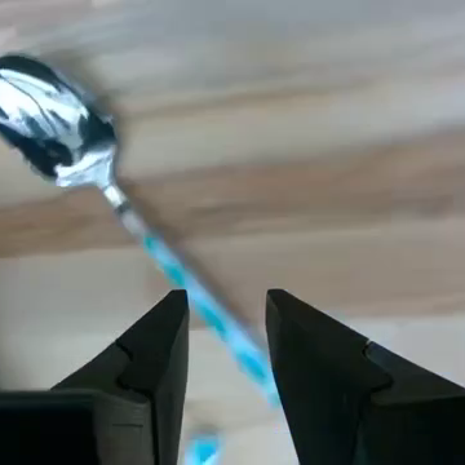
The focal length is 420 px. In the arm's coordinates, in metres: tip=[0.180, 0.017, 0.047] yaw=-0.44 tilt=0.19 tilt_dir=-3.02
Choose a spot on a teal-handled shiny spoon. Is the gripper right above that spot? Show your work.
Teal-handled shiny spoon: at (51, 115)
Spot straight below the gripper: (240, 219)
Gap right in the image ≈ -0.068 m
Gap up in the image ≈ 0.040 m
Image right, in the arm's axes = (cos(yaw), sin(yaw)) = (cos(-0.44), sin(-0.44)) = (0.905, -0.426)
Image up, in the arm's axes = (-sin(yaw), cos(yaw)) = (0.426, 0.905)
Move = gap right × image right + gap up × image up = -0.068 × (0.905, -0.426) + 0.040 × (0.426, 0.905) = (-0.045, 0.065) m
Goal = tip + move = (0.180, 0.017) + (-0.045, 0.065) = (0.135, 0.082) m
Distance to move = √((-0.045)² + 0.065²) = 0.079 m
Lined up (within 0.02 m)? 0.079 ≥ 0.02, so no
